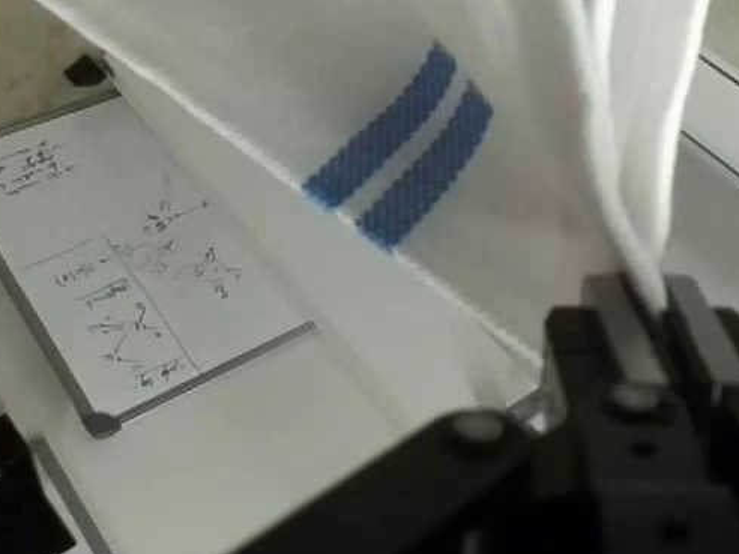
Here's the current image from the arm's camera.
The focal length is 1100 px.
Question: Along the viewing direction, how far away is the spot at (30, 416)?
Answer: roughly 5.1 ft

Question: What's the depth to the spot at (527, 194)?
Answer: roughly 0.6 ft

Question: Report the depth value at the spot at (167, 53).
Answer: roughly 0.6 ft

